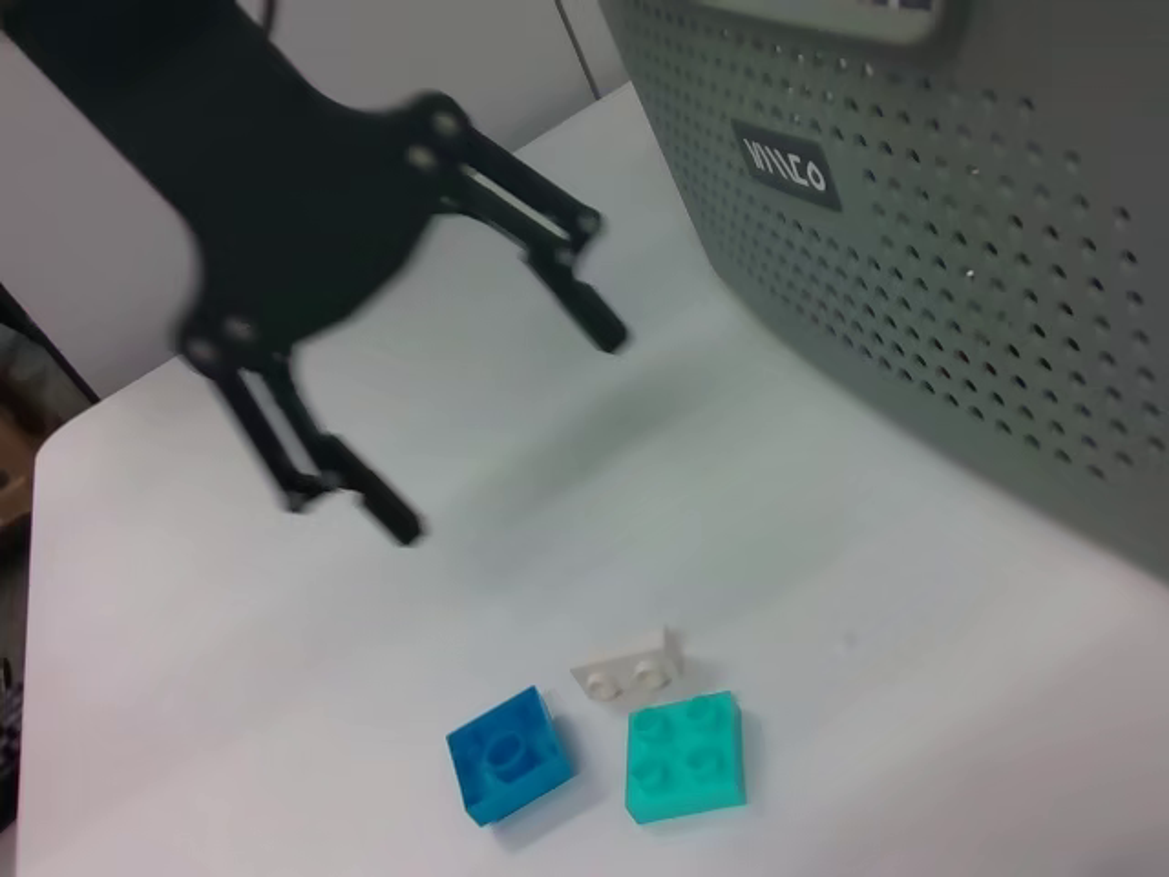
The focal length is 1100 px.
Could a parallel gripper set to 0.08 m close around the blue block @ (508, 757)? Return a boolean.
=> true
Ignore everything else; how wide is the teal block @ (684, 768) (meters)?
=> I'd say 0.032 m.
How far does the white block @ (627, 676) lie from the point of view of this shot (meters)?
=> Close to 0.342 m.
